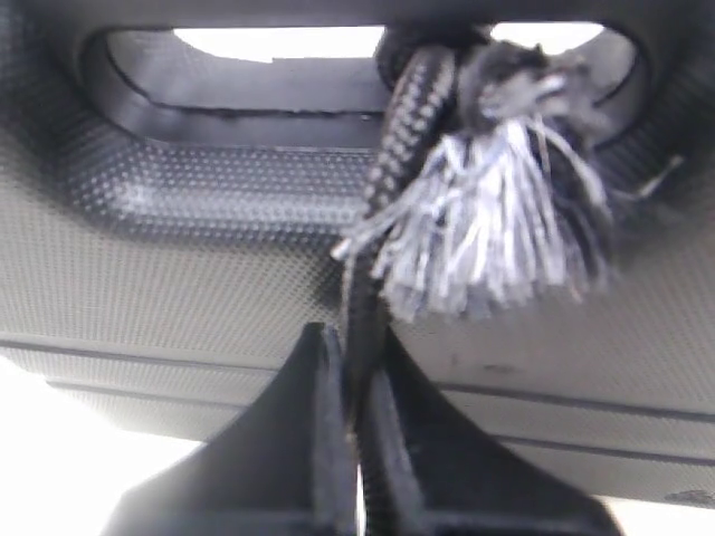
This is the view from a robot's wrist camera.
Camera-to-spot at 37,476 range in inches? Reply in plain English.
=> I'd estimate 11.9 inches.
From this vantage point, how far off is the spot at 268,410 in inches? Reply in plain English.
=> Approximately 3.1 inches.
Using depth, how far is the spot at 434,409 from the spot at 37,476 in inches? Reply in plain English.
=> Just about 12.0 inches.
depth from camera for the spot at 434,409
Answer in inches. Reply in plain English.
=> It's roughly 3.2 inches from the lens.
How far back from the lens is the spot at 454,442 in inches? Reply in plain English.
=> Depth: 2.7 inches.
